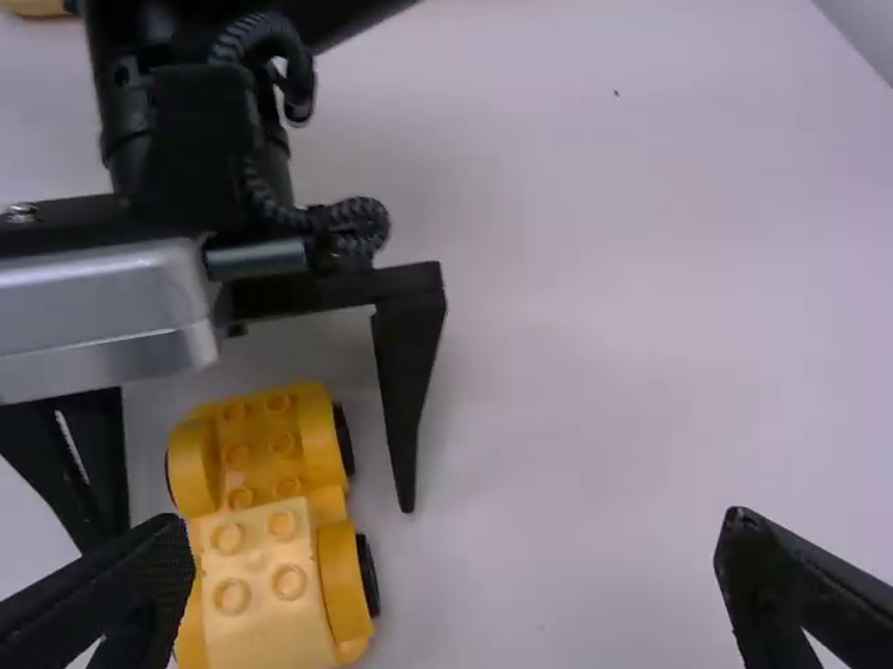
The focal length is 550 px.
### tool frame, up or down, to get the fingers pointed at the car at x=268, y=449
down

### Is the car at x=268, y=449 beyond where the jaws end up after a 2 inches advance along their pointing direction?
yep

